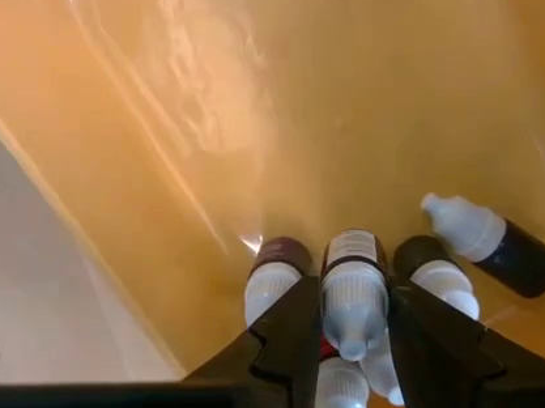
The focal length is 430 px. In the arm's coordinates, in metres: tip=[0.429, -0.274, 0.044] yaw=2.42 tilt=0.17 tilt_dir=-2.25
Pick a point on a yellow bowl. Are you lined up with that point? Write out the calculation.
Yellow bowl: at (441, 101)
Where the gripper would land: (357, 291)
Offset right in the picture ≈ 0.028 m
Offset up in the picture ≈ 0.050 m
Picture right, in the arm's axes = (cos(yaw), sin(yaw)) = (cos(2.42), sin(2.42)) = (-0.751, 0.661)
Picture up, in the arm's axes = (-sin(yaw), cos(yaw)) = (-0.661, -0.751)
Move = offset right × picture right + offset up × picture up = 0.028 × (-0.751, 0.661) + 0.050 × (-0.661, -0.751) = (-0.054, -0.019) m
Goal = tip + move = (0.429, -0.274) + (-0.054, -0.019) = (0.375, -0.293) m
Distance to move = √((-0.054)² + (-0.019)²) = 0.057 m
Lined up (within 0.02 m)? 0.057 ≥ 0.02, so no
